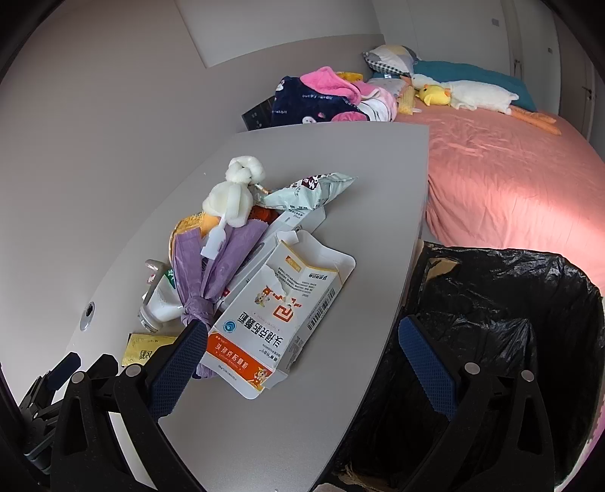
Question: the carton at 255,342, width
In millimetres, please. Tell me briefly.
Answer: The carton at 255,342 is roughly 63 mm across.

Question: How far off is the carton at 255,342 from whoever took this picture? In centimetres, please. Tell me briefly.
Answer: The carton at 255,342 appears at a camera distance of 17.3 cm.

